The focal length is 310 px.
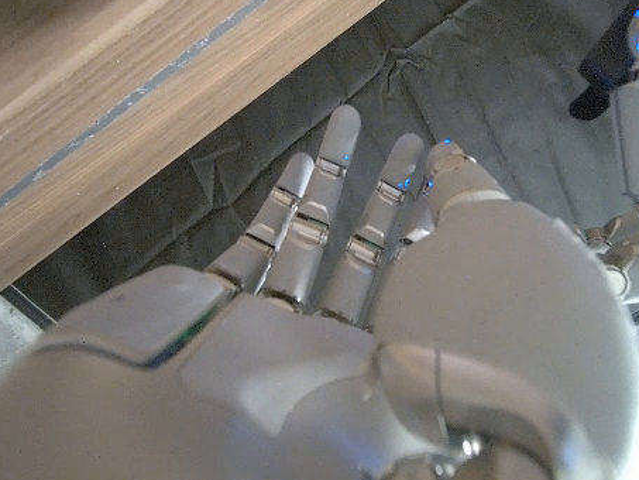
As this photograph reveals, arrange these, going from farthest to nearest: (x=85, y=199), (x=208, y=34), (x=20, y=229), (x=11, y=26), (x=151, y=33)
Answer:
(x=85, y=199)
(x=20, y=229)
(x=208, y=34)
(x=151, y=33)
(x=11, y=26)

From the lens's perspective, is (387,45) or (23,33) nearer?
(23,33)

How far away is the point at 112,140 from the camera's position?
33.7cm

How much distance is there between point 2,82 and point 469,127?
2.026 ft

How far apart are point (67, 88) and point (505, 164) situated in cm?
65.6

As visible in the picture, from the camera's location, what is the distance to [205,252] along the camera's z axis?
0.629 meters

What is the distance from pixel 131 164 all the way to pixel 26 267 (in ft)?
0.884

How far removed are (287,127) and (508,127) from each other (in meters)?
0.429

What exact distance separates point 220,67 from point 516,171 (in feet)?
1.859

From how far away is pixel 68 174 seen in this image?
0.341 metres

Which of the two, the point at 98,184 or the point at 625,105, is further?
the point at 98,184

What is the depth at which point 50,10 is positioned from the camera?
170 mm

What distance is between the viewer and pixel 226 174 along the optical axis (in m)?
0.601

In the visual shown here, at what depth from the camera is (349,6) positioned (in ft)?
1.392

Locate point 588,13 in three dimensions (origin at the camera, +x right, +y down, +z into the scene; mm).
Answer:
(506, -393, 541)

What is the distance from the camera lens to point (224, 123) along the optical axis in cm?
58.4

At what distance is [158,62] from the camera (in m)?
0.266

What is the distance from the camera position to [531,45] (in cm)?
55.4

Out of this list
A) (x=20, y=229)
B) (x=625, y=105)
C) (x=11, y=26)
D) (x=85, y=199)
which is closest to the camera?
(x=625, y=105)

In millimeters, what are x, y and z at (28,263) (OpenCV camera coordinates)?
(-436, 34, 530)

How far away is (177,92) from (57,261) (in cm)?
46.6

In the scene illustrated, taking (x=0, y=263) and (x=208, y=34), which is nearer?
(x=208, y=34)

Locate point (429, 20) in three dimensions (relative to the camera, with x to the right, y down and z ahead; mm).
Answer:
(199, -361, 548)
